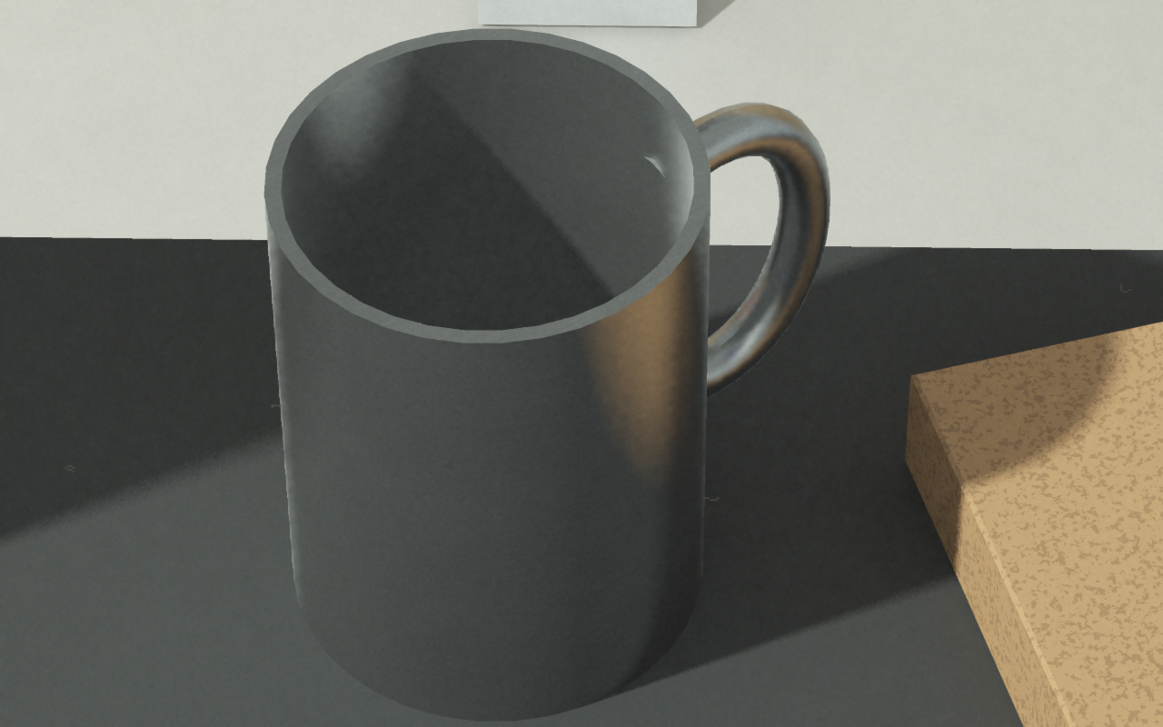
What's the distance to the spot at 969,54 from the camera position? 231 cm
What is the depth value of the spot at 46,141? 228 cm
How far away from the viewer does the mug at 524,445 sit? 83 cm
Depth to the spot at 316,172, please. 86 cm
